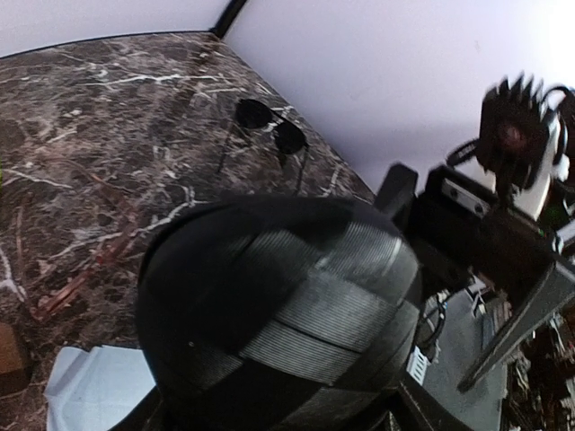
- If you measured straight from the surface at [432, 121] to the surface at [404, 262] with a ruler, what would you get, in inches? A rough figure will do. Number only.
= 26
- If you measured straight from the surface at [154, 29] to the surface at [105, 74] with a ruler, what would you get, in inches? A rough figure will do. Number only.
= 10
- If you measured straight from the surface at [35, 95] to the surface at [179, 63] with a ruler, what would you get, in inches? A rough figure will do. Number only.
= 11
